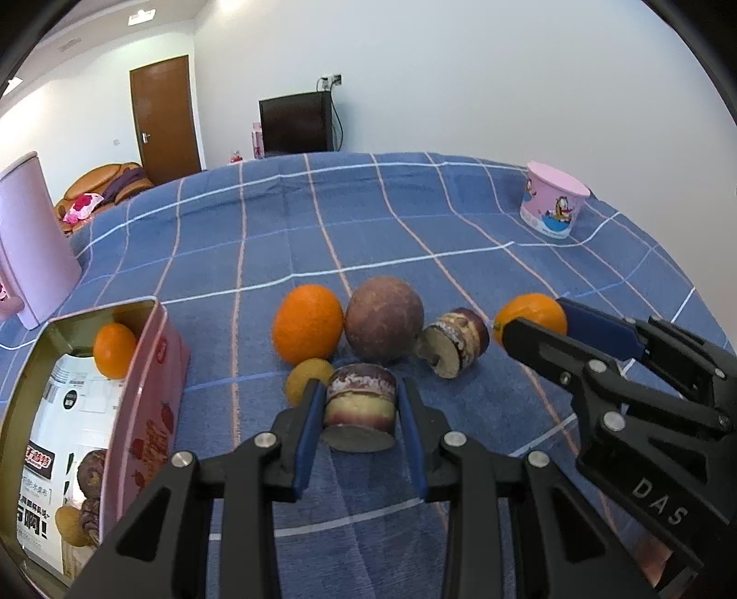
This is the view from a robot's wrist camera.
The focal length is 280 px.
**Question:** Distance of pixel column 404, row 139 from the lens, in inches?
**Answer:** approximately 46 inches

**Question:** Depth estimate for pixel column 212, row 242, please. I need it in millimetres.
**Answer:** approximately 276 millimetres

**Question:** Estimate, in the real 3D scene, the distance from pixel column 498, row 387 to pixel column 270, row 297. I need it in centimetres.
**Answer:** approximately 17 centimetres

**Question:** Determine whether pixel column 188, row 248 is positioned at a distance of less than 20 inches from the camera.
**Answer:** yes

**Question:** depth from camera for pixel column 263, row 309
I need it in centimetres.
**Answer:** approximately 20 centimetres

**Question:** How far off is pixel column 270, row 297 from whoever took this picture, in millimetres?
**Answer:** approximately 210 millimetres

